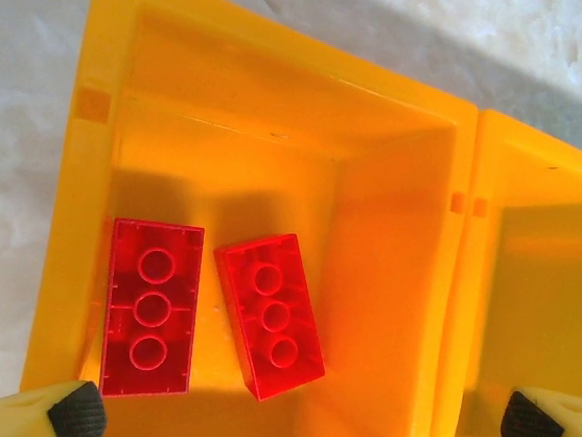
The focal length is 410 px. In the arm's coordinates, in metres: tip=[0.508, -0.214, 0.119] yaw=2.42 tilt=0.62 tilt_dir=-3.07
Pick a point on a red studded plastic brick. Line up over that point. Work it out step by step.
Red studded plastic brick: pixel (154, 271)
Spot straight below the gripper: (199, 325)
Error right in the picture ≈ -0.022 m
Error up in the picture ≈ 0.026 m
Picture right, in the arm's axes = (cos(yaw), sin(yaw)) = (cos(2.42), sin(2.42)) = (-0.751, 0.661)
Picture up, in the arm's axes = (-sin(yaw), cos(yaw)) = (-0.661, -0.751)
Move = error right × picture right + error up × picture up = -0.022 × (-0.751, 0.661) + 0.026 × (-0.661, -0.751) = (-0.001, -0.034) m
Target = tip + move = (0.508, -0.214) + (-0.001, -0.034) = (0.507, -0.248) m
Distance to move = √((-0.001)² + (-0.034)²) = 0.034 m
Lined up to begin with (within 0.02 m)? 0.034 ≥ 0.02, so no
